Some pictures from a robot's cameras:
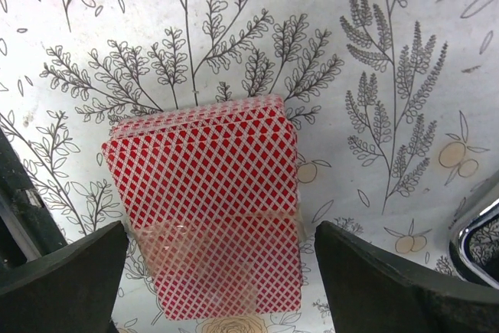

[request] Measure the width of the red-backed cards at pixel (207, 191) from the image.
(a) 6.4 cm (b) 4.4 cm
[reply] (a)
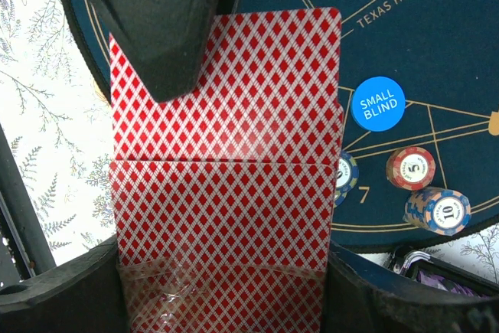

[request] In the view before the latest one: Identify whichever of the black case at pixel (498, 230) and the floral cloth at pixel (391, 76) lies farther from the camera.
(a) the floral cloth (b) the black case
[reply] (b)
